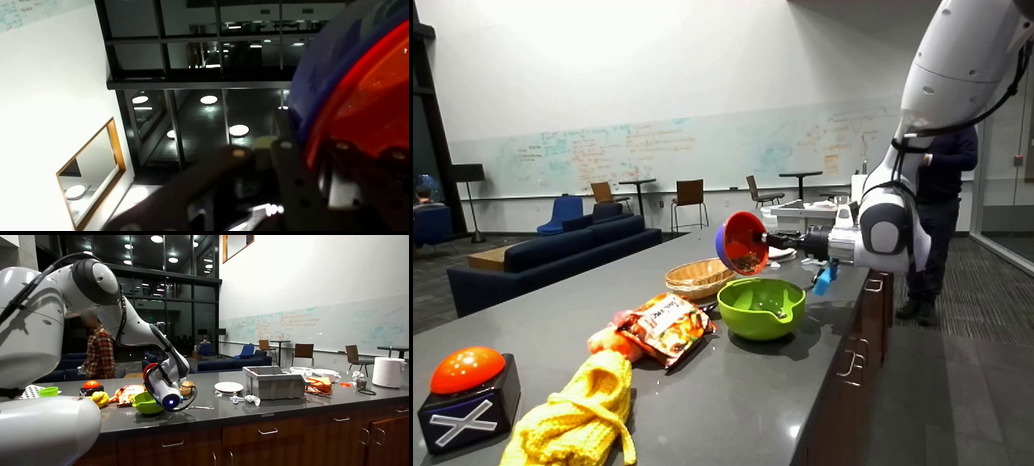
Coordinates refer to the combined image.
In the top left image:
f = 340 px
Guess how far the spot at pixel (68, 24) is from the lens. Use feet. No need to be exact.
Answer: 16 feet.
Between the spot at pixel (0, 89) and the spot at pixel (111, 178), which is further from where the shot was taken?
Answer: The spot at pixel (111, 178).
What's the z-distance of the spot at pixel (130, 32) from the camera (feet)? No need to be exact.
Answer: 19 feet.
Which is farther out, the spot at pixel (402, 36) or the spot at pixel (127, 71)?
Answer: The spot at pixel (127, 71).
